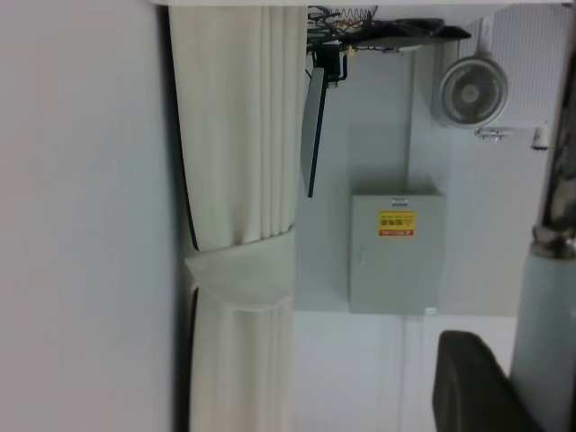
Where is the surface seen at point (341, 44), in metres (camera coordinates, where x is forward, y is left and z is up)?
(1.772, -0.187, 0.568)

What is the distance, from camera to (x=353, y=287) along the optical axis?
2.994 metres

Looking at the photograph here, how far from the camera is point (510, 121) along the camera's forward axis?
256.0 centimetres

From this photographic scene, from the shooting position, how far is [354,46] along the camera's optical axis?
5.527 feet

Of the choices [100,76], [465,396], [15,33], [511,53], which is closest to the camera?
[465,396]

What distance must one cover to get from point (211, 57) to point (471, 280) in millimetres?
2585

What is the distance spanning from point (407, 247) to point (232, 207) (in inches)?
90.85

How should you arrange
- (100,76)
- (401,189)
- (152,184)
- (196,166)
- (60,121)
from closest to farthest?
1. (60,121)
2. (100,76)
3. (152,184)
4. (196,166)
5. (401,189)

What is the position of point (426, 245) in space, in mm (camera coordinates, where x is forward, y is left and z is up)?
(2921, -759, -131)

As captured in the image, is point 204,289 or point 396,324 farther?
point 396,324

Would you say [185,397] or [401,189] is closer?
[185,397]

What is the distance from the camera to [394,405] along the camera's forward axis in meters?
3.176

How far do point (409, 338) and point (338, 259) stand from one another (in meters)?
0.611

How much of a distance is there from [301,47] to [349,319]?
2469mm

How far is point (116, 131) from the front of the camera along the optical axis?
1.777 ft

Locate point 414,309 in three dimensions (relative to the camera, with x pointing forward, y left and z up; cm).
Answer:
(300.1, -71.6, -48.4)

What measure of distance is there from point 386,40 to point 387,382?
2.180 m

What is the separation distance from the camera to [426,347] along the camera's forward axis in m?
3.081

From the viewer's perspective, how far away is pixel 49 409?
1.362ft

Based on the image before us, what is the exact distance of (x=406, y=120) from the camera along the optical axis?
9.208ft

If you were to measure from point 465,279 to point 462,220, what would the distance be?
0.325 meters

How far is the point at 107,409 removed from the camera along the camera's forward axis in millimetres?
531
